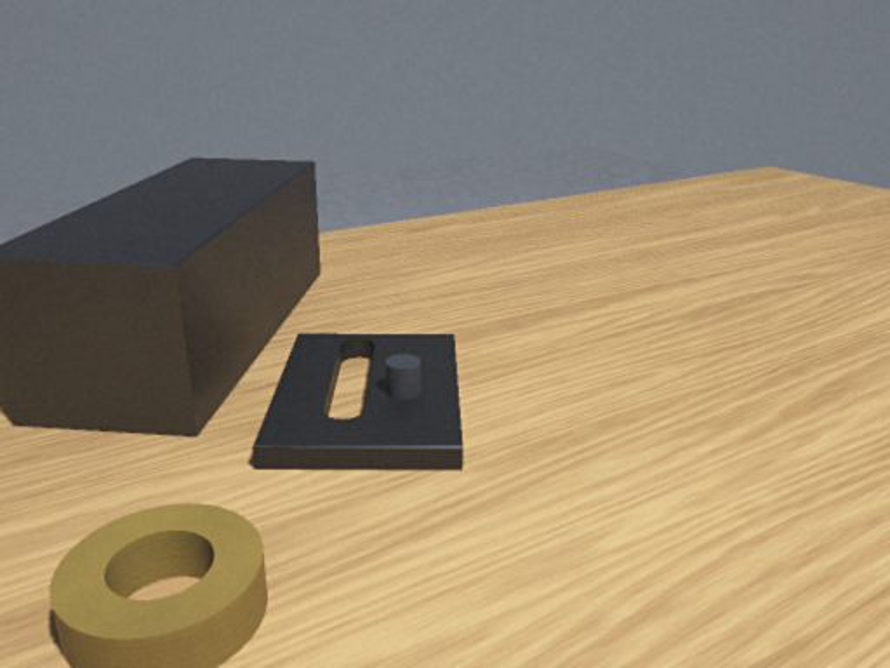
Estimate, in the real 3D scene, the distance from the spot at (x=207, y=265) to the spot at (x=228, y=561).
about 15.0 cm
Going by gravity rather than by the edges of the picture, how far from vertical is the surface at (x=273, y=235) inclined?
about 0 degrees
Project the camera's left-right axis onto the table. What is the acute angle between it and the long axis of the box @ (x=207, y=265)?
about 85 degrees
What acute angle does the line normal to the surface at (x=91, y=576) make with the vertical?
about 0 degrees
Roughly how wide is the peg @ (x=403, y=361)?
about 1.6 cm
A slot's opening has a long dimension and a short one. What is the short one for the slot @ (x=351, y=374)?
about 1.8 cm
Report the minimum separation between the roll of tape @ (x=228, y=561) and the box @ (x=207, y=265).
about 7.7 cm
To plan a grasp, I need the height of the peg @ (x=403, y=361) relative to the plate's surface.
about 1.5 cm
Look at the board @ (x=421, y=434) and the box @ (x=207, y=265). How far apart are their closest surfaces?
about 2.0 cm
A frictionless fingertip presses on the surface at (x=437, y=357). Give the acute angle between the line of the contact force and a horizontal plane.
about 90 degrees
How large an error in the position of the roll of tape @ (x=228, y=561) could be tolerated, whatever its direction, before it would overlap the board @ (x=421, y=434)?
about 5.0 cm
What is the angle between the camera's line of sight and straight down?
about 67 degrees
